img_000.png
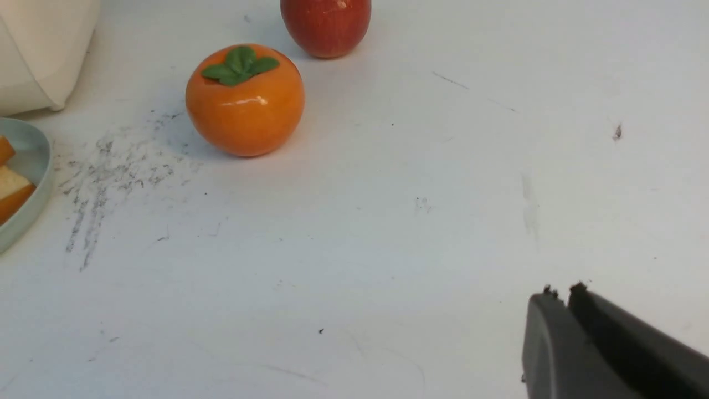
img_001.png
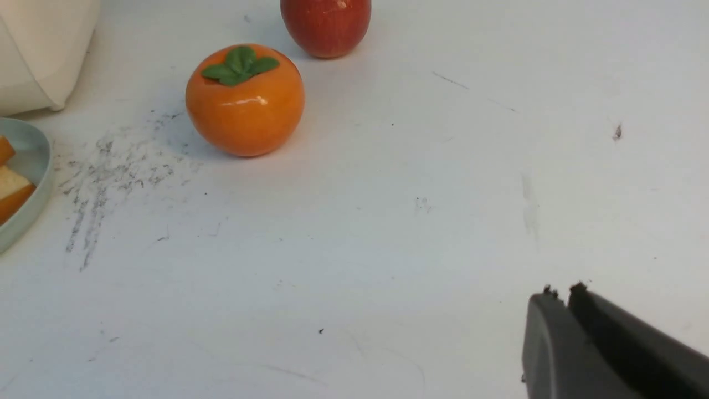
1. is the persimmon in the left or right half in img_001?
Left.
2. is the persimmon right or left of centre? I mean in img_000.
Left.
